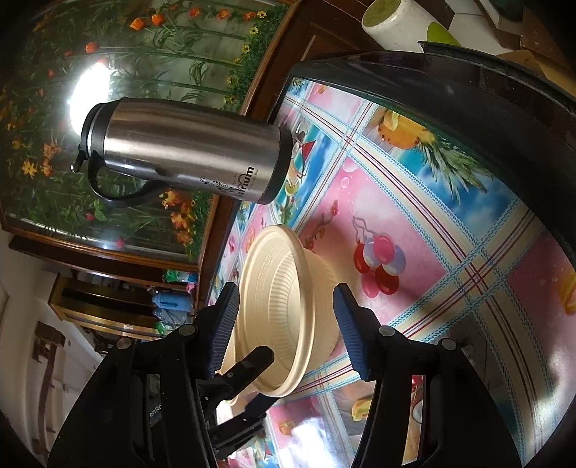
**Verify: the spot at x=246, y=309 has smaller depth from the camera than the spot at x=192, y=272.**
Yes.

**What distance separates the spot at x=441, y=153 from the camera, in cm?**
9.8

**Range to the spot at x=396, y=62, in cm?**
12.5

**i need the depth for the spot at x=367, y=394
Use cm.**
11.4

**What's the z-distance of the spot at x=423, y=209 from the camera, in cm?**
10.8

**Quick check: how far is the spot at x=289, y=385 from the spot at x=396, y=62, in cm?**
25.9

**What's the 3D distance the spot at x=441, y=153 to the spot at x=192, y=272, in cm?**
162.4

